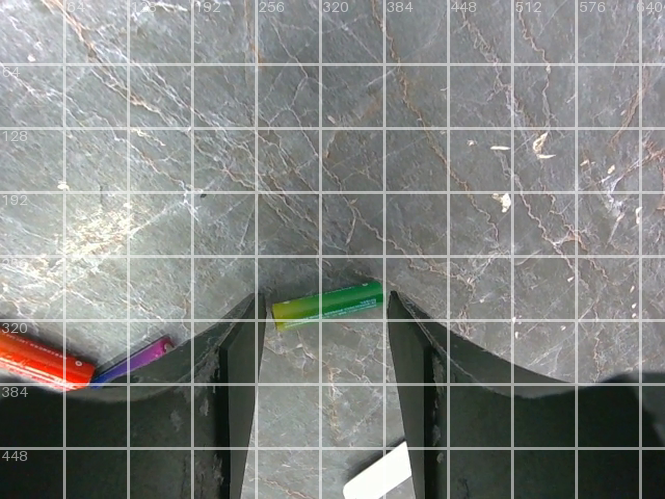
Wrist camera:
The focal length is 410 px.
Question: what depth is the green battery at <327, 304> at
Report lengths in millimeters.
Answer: 156 millimeters.

